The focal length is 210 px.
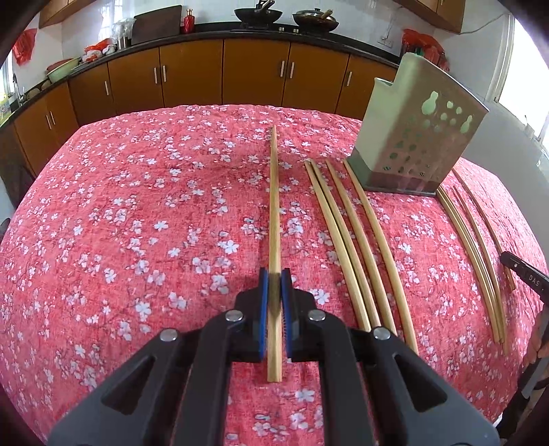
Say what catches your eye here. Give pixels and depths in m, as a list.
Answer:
- perforated utensil holder (422, 137): 0.154 m
- bench (103, 213): 0.147 m
- chopstick (275, 206): 0.168 m

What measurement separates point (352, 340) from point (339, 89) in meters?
1.51

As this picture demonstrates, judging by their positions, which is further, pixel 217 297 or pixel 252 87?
pixel 252 87

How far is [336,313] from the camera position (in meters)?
0.12

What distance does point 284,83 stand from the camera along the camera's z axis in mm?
1111

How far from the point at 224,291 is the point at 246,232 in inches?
1.88

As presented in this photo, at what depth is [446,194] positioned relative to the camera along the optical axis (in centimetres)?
22.6

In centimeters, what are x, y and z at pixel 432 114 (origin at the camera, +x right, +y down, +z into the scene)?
(14.4, -9.9, 13.1)

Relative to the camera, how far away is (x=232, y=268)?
13.5cm

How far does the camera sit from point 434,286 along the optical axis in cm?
14.1

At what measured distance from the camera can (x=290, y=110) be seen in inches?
12.22

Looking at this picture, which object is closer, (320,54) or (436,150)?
(436,150)

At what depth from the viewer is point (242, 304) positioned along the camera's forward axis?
0.09 m

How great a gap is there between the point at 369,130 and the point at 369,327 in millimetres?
178

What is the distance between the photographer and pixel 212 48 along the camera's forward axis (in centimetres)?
85.9

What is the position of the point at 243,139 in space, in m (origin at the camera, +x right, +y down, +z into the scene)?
(-0.036, -0.102, 0.237)

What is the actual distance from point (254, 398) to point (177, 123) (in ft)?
1.04

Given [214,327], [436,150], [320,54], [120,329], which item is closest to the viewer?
[214,327]
